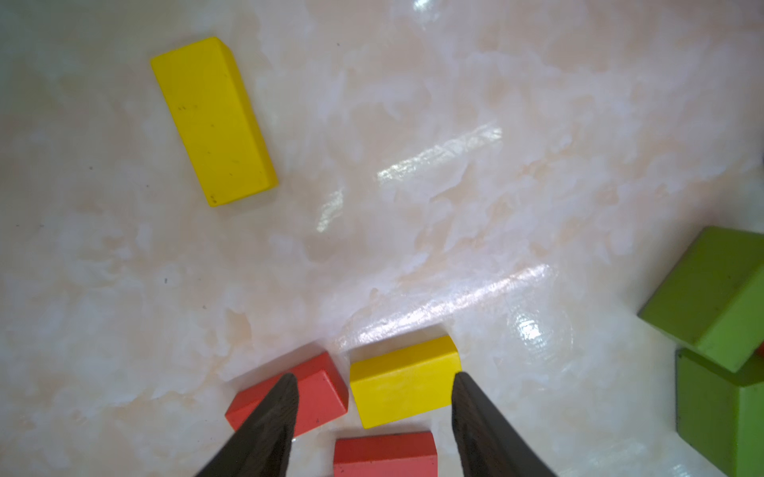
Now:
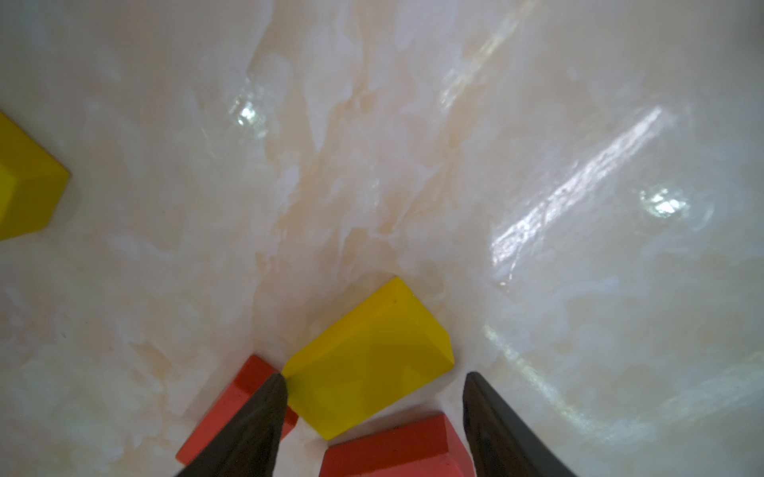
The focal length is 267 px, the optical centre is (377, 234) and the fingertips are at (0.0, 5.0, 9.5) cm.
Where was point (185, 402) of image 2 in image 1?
[238, 371]
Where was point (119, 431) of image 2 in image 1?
[146, 380]
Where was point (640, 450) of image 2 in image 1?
out of view
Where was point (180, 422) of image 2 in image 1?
[219, 387]
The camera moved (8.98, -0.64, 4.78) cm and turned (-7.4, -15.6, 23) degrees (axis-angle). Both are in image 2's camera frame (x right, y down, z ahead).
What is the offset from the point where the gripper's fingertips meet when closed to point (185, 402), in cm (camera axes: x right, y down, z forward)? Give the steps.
Same point in image 1: (238, 371)
Lens distortion: small
With the camera's turn undone = (238, 371) rotated by (7.4, 15.6, -23) degrees = (373, 347)
Disparity in x = 373 - 185 = 188 px
Pixels from centre = 373 - 377 = -4 px
Depth = (focal length * move right - pixels from centre * move ahead) / disparity = (267 * 8.98 - (-4) * 4.78) / 188 = (2397.66 - (-19.12)) / 188 = 2416.78 / 188 = 12.9 cm
Right of the camera ~ -9.3 cm
Down from the camera ~ 7.6 cm
From the fingertips = (right, down, depth) - fingertips = (-9.3, 7.6, 12.9) - (0.0, 5.0, 9.5) = (-9.3, 2.6, 3.4) cm
Would the fingertips close on that exact spot? no
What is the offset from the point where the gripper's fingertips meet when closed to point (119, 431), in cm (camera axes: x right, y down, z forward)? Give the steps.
Same point in image 1: (146, 380)
Lens distortion: small
With the camera's turn undone = (146, 380) rotated by (7.4, 15.6, -23) degrees = (310, 372)
Disparity in x = 310 - 119 = 191 px
Pixels from centre = 310 - 377 = -67 px
Depth = (focal length * move right - pixels from centre * move ahead) / disparity = (267 * 8.98 - (-67) * 4.78) / 191 = (2397.66 - (-320.26)) / 191 = 2717.92 / 191 = 14.2 cm
Right of the camera ~ -13.7 cm
Down from the camera ~ 9.9 cm
From the fingertips = (right, down, depth) - fingertips = (-13.7, 9.9, 14.2) - (0.0, 5.0, 9.5) = (-13.7, 4.9, 4.7) cm
Would the fingertips close on that exact spot? no
